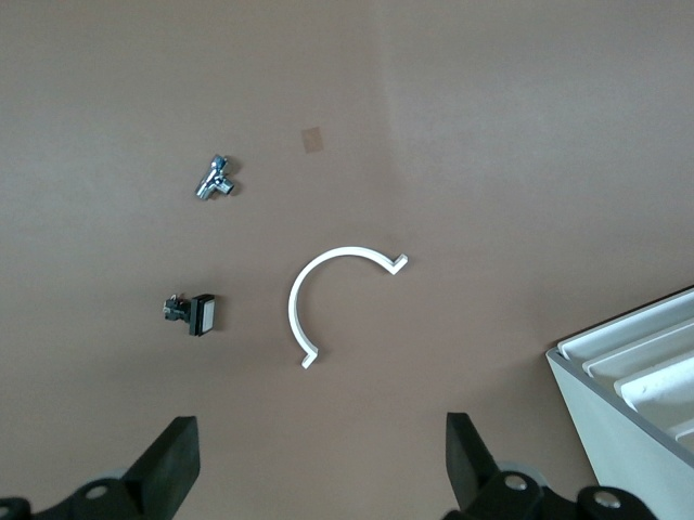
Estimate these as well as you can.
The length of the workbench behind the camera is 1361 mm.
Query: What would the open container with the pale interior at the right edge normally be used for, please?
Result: It would normally be used for holding or storing things.
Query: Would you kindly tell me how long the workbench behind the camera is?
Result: The workbench behind the camera is 1361 mm long.
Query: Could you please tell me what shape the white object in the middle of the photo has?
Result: It is a curved arc, like part of a circle, with a small angled tip at each end.
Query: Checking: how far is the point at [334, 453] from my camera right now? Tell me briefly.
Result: Maybe 23.5 inches.
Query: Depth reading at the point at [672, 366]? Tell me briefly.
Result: Depth: 16.5 inches.
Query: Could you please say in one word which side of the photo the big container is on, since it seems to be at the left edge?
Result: Right
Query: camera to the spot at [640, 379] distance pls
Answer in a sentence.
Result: Its depth is about 16.6 inches.
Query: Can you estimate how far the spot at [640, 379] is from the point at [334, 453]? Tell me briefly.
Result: Estimated: 15.4 inches.
